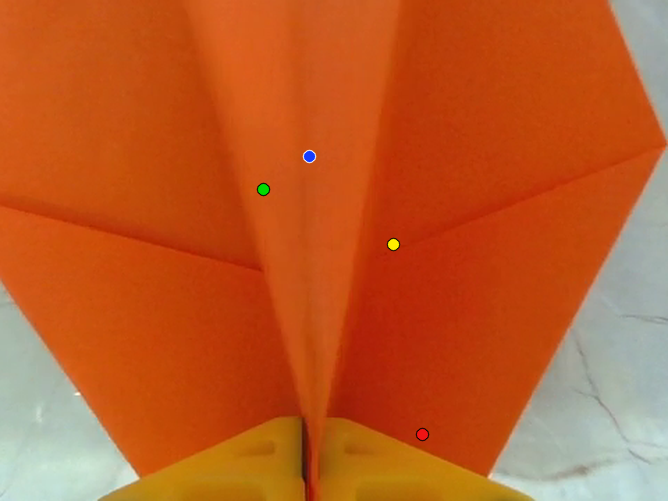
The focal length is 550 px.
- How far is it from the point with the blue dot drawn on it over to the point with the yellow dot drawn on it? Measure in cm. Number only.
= 2.0
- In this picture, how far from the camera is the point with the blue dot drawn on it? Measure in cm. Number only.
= 8.5
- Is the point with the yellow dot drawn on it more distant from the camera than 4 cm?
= yes
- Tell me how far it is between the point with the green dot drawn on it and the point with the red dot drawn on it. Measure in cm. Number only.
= 5.1
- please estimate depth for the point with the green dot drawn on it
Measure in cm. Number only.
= 8.6
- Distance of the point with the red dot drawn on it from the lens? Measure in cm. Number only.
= 9.8
